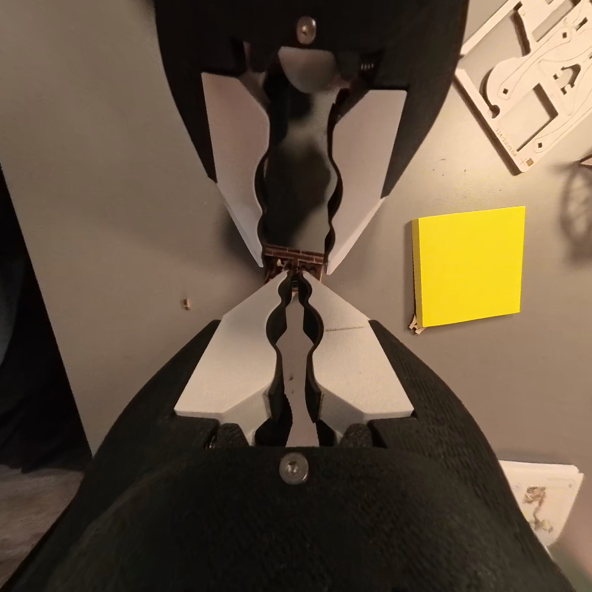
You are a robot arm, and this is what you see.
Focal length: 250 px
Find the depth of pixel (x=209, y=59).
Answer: about 8.5 centimetres
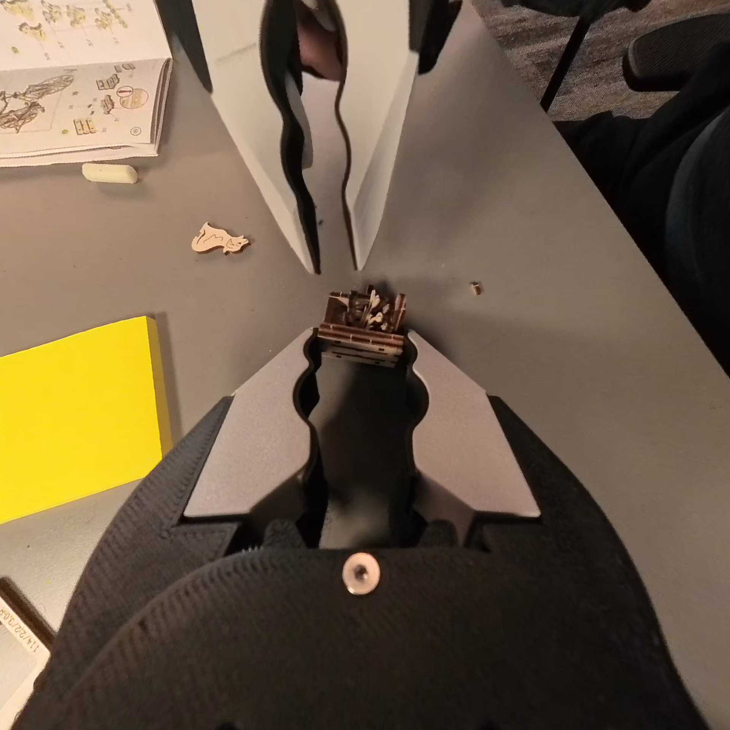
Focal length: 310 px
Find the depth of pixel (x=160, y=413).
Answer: about 14.1 centimetres
